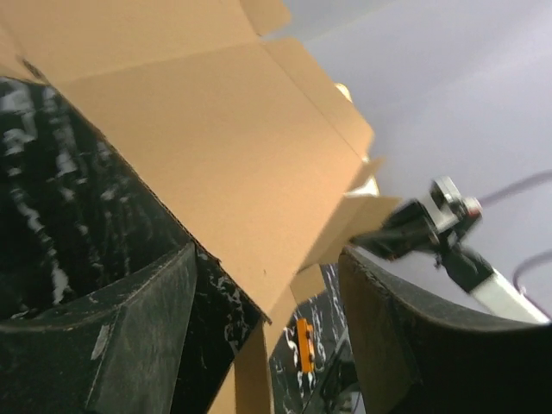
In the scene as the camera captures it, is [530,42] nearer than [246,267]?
No

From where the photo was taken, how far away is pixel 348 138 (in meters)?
0.383

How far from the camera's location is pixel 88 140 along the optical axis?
0.334 meters

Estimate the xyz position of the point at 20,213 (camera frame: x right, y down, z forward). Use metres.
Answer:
(-0.198, 0.003, 0.265)

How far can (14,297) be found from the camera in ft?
0.815

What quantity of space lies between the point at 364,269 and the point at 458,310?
3.4 cm

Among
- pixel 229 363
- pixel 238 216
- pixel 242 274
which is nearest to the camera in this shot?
pixel 242 274

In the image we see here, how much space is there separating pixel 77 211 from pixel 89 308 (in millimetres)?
268

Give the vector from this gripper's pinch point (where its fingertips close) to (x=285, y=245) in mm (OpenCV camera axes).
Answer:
(13, 7, 95)

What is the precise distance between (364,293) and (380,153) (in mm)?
835

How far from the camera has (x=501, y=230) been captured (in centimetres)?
79.5

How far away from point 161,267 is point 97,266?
0.787ft

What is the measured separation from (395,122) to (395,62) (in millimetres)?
148

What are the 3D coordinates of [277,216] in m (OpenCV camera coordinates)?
(0.006, 0.006, 0.257)

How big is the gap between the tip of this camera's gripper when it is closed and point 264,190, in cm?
12.1

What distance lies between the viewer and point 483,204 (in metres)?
0.800

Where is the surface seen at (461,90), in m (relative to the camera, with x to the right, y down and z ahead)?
(0.450, -0.279, 0.784)

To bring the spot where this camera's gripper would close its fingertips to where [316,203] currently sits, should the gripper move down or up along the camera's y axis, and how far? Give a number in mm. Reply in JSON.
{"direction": "up", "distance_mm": 24}

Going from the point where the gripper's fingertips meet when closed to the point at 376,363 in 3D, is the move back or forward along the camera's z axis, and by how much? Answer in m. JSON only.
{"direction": "back", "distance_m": 0.056}

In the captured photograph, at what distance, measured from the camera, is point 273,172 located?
28.3 centimetres

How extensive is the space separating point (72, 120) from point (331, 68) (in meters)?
0.746

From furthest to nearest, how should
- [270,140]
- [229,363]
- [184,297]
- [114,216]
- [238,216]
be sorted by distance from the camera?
1. [229,363]
2. [114,216]
3. [270,140]
4. [238,216]
5. [184,297]

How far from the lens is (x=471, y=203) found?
0.546m

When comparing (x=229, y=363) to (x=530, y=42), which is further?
(x=530, y=42)

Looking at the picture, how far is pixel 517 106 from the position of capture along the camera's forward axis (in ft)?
2.431

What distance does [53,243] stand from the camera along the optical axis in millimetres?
282
